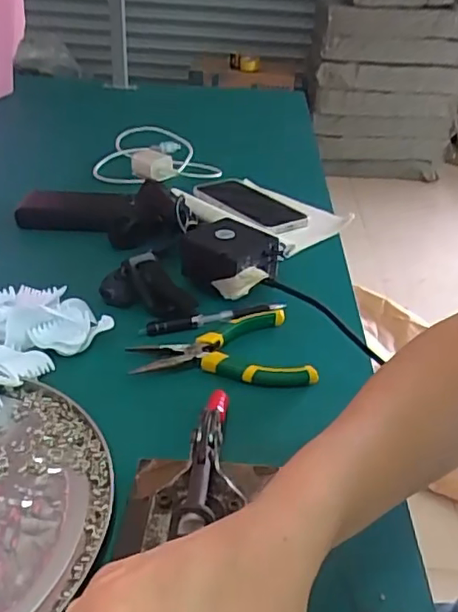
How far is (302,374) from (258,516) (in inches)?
10.18

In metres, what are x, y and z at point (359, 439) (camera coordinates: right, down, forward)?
(0.065, 0.066, 0.288)

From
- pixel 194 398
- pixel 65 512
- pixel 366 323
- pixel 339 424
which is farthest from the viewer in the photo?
pixel 366 323

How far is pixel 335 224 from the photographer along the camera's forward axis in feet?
2.523

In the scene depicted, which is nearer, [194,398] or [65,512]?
[65,512]

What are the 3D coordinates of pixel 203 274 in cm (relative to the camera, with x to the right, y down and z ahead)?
(-2.6, -3.2, 58.9)

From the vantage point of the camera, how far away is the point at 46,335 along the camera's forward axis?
515 mm

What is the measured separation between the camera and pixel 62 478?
1.252ft

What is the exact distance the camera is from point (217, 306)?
1.860 ft

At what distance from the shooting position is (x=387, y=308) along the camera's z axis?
5.230 ft

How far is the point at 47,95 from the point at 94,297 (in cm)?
91.8

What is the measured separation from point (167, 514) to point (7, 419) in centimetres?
16.2

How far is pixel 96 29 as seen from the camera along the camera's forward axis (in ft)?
2.804

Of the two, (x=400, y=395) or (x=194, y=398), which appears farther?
(x=194, y=398)

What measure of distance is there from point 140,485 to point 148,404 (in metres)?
0.099

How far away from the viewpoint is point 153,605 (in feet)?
0.648

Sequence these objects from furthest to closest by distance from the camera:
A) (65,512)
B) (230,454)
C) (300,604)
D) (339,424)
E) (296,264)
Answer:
1. (296,264)
2. (230,454)
3. (65,512)
4. (339,424)
5. (300,604)

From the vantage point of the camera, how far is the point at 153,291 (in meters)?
0.557

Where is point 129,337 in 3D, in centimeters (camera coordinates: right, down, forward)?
(-9.0, 2.9, 52.7)

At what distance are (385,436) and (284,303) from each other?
29.1 centimetres

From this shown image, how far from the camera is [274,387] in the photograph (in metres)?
0.481

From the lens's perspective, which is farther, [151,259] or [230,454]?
[151,259]

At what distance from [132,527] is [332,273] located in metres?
0.445
